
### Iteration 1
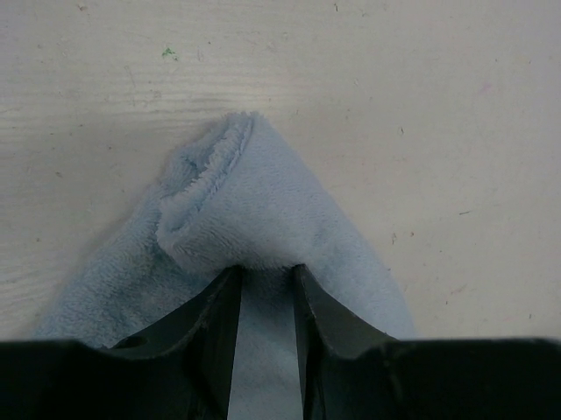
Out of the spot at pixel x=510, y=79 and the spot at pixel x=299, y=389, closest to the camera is the spot at pixel x=299, y=389.
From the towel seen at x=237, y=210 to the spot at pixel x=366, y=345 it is three inches.
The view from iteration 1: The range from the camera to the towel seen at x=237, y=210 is six inches.

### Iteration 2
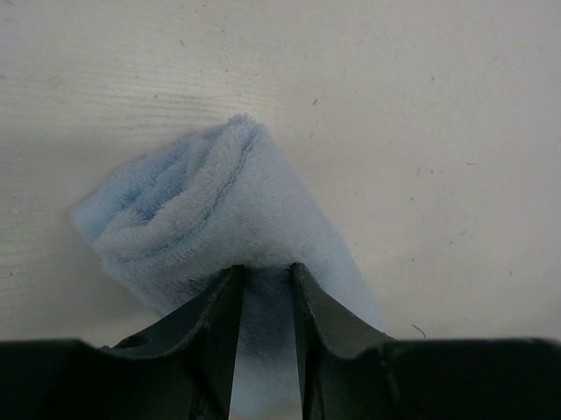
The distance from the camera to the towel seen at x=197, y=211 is five inches.
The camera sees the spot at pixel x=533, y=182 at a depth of thirteen inches.
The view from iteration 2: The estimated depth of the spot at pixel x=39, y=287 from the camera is six inches.
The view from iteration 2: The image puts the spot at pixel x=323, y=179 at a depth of eight inches.
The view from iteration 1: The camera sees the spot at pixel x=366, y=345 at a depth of three inches.
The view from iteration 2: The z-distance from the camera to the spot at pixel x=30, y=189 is five inches.
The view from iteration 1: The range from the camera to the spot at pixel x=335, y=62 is seven inches.
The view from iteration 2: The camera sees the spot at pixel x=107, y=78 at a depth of six inches.
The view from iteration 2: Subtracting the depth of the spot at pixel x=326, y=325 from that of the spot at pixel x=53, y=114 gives two inches.
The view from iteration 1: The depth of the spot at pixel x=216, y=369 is four inches.
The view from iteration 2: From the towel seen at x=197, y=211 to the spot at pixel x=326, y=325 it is three inches.
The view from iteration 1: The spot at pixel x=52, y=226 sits five inches from the camera.
